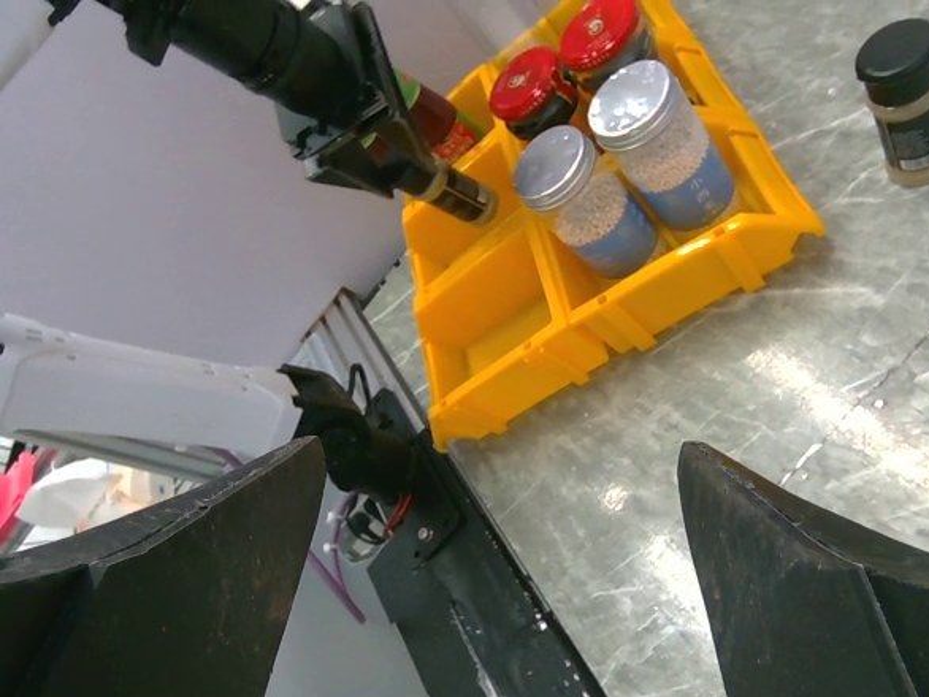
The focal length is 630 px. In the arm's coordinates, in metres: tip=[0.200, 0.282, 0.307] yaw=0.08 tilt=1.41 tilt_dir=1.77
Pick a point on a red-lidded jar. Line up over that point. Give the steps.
Red-lidded jar: pixel (533, 95)
Spot straight below the gripper: (823, 606)
Offset right in the picture ≈ -0.095 m
Offset up in the picture ≈ 0.359 m
Picture right, in the arm's axes = (cos(yaw), sin(yaw)) = (cos(0.08), sin(0.08)) = (0.997, 0.080)
Picture up, in the arm's axes = (-sin(yaw), cos(yaw)) = (-0.080, 0.997)
Move = offset right * picture right + offset up * picture up = -0.095 * (0.997, 0.080) + 0.359 * (-0.080, 0.997) = (-0.123, 0.350) m
Target = tip + move = (0.200, 0.282) + (-0.123, 0.350) = (0.077, 0.632) m
Distance to move = sqrt((-0.123)^2 + 0.350^2) = 0.371 m
Lined up before moving (within 0.02 m)? 0.371 >= 0.02, so no
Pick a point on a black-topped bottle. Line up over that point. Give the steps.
Black-topped bottle: pixel (899, 70)
Spot straight below the gripper: (823, 606)
Offset right in the picture ≈ 0.122 m
Offset up in the picture ≈ 0.252 m
Picture right, in the arm's axes = (cos(yaw), sin(yaw)) = (cos(0.08), sin(0.08)) = (0.997, 0.080)
Picture up, in the arm's axes = (-sin(yaw), cos(yaw)) = (-0.080, 0.997)
Move = offset right * picture right + offset up * picture up = 0.122 * (0.997, 0.080) + 0.252 * (-0.080, 0.997) = (0.101, 0.261) m
Target = tip + move = (0.200, 0.282) + (0.101, 0.261) = (0.301, 0.543) m
Distance to move = sqrt(0.101^2 + 0.261^2) = 0.280 m
Lined up before moving (within 0.02 m)? 0.280 >= 0.02, so no
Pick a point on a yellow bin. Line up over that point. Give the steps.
Yellow bin: pixel (516, 320)
Spot straight below the gripper: (823, 606)
Offset right in the picture ≈ -0.211 m
Offset up in the picture ≈ 0.270 m
Picture right, in the arm's axes = (cos(yaw), sin(yaw)) = (cos(0.08), sin(0.08)) = (0.997, 0.080)
Picture up, in the arm's axes = (-sin(yaw), cos(yaw)) = (-0.080, 0.997)
Move = offset right * picture right + offset up * picture up = -0.211 * (0.997, 0.080) + 0.270 * (-0.080, 0.997) = (-0.232, 0.252) m
Target = tip + move = (0.200, 0.282) + (-0.232, 0.252) = (-0.032, 0.534) m
Distance to move = sqrt((-0.232)^2 + 0.252^2) = 0.343 m
Lined up before moving (within 0.02 m)? 0.343 >= 0.02, so no
